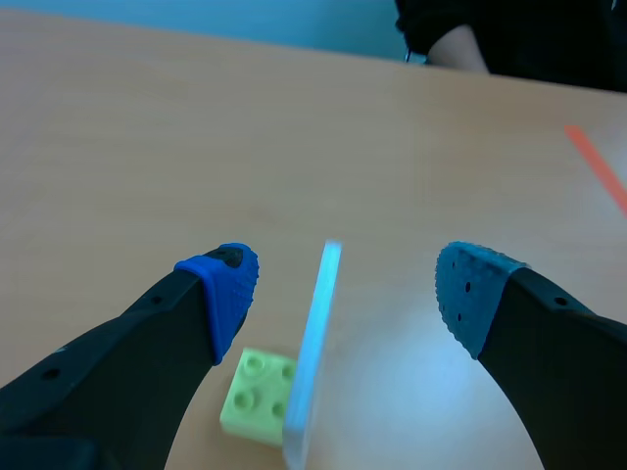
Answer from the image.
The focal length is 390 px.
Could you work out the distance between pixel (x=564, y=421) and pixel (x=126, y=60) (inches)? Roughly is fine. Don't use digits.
Seventeen inches
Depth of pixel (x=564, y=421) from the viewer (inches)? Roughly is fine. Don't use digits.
Three inches
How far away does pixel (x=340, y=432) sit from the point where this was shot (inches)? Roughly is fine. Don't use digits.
Seven inches
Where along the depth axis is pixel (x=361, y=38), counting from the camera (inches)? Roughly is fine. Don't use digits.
Thirty-one inches
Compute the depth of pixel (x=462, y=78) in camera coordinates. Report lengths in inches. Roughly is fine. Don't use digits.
Seventeen inches
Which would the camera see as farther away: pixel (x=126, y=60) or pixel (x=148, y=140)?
Pixel (x=126, y=60)
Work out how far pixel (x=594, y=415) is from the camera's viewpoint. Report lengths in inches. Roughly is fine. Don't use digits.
Three inches
